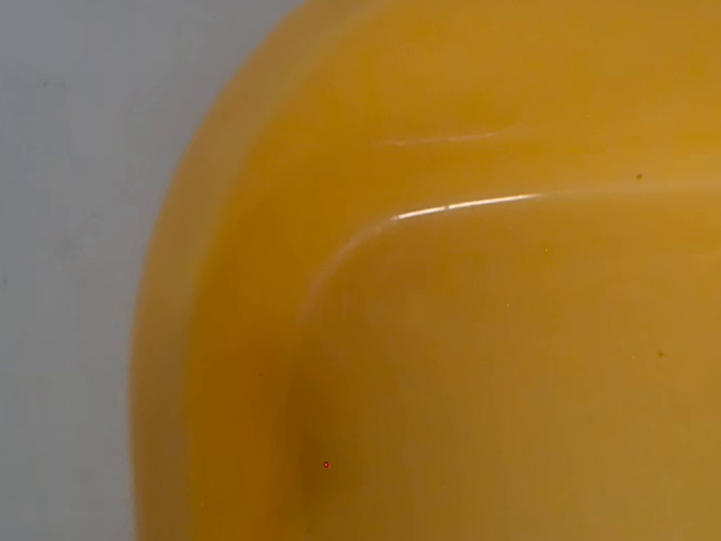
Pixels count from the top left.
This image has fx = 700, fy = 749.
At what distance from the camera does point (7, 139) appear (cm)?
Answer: About 13.4 cm
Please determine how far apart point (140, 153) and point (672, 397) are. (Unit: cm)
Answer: About 11.1 cm
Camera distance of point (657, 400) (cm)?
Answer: About 13.5 cm
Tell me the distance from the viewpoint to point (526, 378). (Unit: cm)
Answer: About 13.3 cm
